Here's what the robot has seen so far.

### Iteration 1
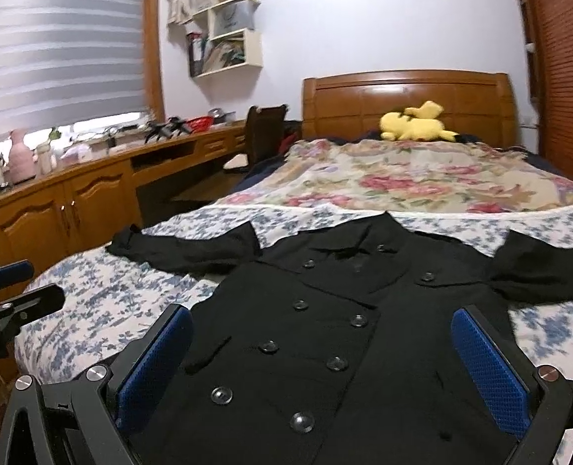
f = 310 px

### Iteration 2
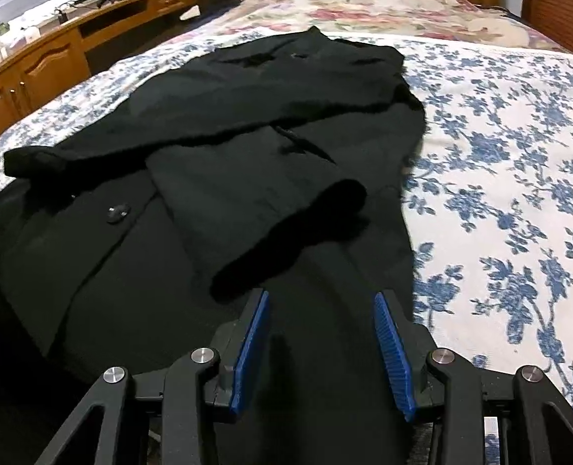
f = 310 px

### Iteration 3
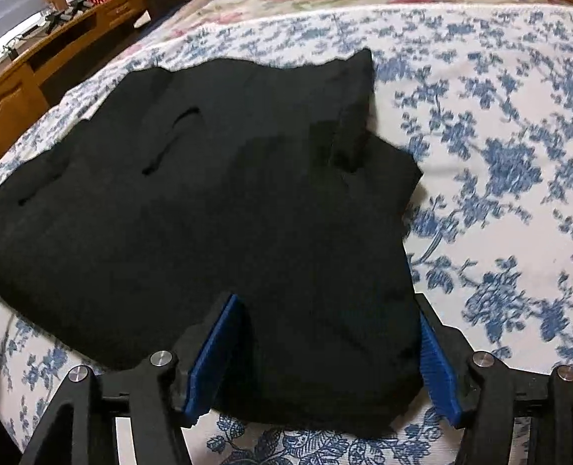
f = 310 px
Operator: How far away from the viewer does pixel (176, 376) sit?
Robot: Approximately 7.2cm.
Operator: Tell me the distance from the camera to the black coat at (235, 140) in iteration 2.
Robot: Approximately 25.3cm.
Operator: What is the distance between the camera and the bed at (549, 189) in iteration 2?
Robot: Approximately 19.6cm.
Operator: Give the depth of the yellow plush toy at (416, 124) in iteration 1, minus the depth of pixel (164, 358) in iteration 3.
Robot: 150.1cm.
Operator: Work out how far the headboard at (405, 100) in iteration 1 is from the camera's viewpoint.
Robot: Approximately 170.2cm.
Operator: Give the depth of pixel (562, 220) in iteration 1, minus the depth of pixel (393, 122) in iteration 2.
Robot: 24.2cm.
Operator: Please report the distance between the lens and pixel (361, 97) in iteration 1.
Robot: Approximately 182.6cm.
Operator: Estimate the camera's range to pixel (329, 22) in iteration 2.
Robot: Approximately 75.5cm.
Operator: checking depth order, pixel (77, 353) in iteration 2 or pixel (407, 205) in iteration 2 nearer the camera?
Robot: Pixel (77, 353) in iteration 2.
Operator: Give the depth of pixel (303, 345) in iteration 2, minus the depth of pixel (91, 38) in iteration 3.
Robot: -96.8cm.
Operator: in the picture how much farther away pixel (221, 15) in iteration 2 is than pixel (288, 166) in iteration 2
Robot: Approximately 83.0cm.
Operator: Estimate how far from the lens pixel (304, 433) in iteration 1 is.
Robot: Approximately 23.6cm.
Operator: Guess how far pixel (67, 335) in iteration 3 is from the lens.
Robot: Approximately 13.5cm.
